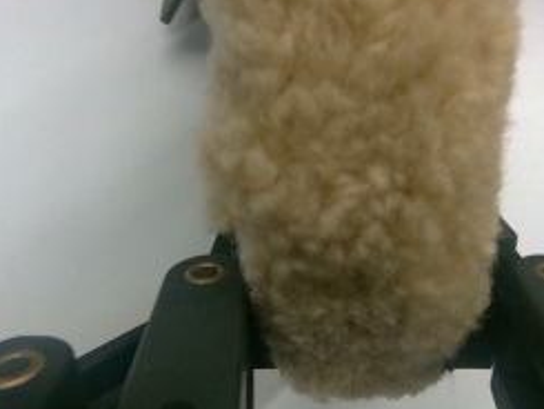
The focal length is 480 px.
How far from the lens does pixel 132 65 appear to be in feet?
0.644

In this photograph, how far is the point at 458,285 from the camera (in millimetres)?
71

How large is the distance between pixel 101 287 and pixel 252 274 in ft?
0.307

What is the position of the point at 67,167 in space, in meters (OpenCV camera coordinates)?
(-0.069, -0.012, 0.172)

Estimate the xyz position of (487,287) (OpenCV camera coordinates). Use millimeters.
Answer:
(35, 13, 74)

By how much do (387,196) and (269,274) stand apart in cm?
2.1

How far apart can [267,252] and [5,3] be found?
187 millimetres

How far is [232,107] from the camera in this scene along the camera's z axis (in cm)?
6.7

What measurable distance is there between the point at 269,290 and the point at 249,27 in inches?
1.49

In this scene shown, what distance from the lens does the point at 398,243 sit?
0.068 meters

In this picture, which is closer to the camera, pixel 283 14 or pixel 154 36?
pixel 283 14

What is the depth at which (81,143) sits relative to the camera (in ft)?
0.581

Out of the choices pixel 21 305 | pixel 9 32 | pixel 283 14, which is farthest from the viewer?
pixel 9 32

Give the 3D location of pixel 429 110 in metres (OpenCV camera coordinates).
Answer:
(0.021, -0.012, 0.062)

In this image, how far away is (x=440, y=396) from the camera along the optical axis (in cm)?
14.8

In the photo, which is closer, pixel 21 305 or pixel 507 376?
pixel 507 376

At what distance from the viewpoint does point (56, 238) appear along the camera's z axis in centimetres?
16.0

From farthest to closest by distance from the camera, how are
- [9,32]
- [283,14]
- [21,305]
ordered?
[9,32], [21,305], [283,14]

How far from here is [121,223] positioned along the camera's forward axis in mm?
165

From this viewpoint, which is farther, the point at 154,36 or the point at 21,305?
the point at 154,36

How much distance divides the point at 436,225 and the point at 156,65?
158 mm

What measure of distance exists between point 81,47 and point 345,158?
0.542 ft

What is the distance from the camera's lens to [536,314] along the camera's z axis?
0.066 metres
